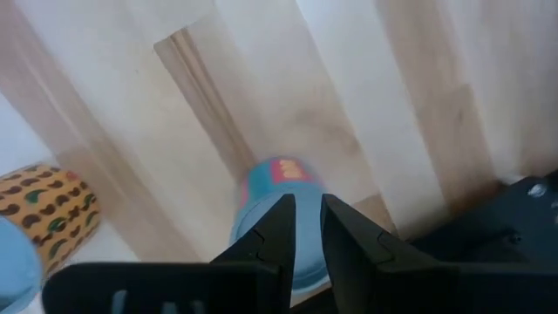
how far between the spot at (464,112) and the spot at (90,77)
Give it in inches. Roughly is fine. Spell it out.
ten inches
Report the depth value at the spot at (479,236). Give it in inches. Roughly is fine. Spell it out.
eight inches
whether the spot at (90,77) is farther from the viewer than the spot at (95,243)
no
What is the Euclidean distance between the spot at (95,243) and the spot at (142,110)? Give it in inches. Roughly is fine. Spell it out.
four inches
